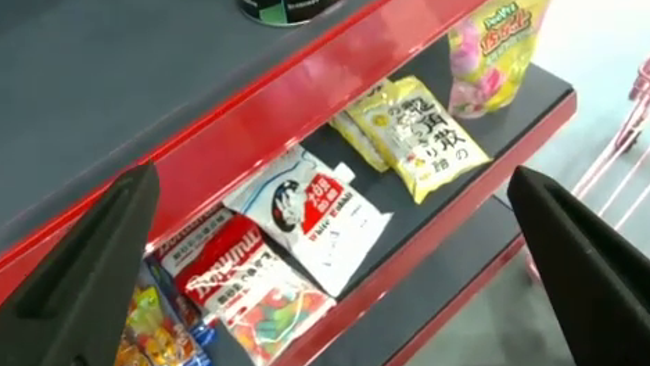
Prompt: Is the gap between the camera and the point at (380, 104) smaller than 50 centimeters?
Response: Nope

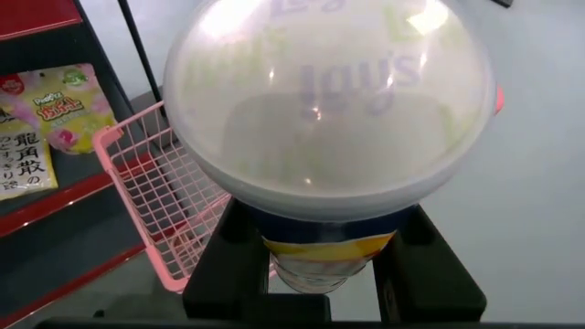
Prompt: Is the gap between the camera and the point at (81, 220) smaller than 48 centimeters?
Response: Nope

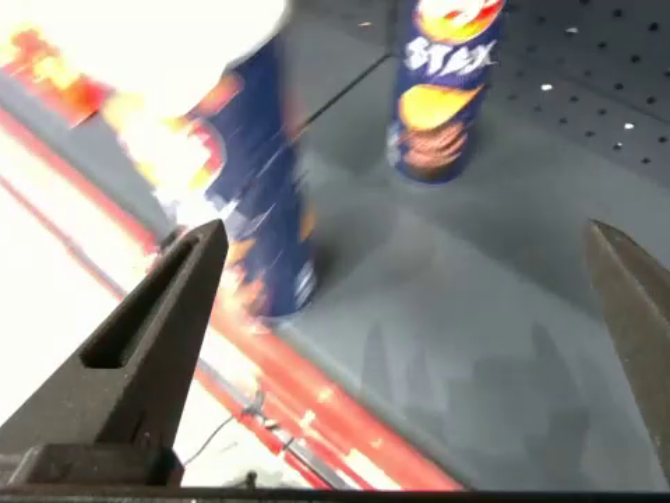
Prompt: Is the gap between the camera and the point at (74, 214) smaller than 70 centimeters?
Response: Yep

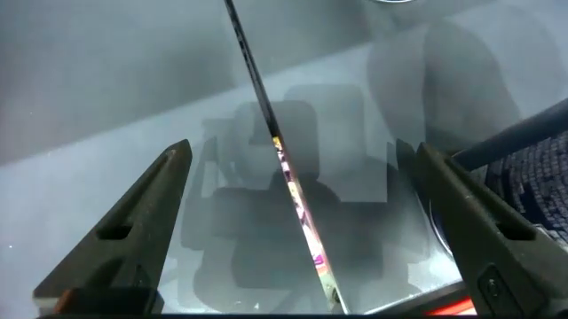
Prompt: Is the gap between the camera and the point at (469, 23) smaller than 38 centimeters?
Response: Yep

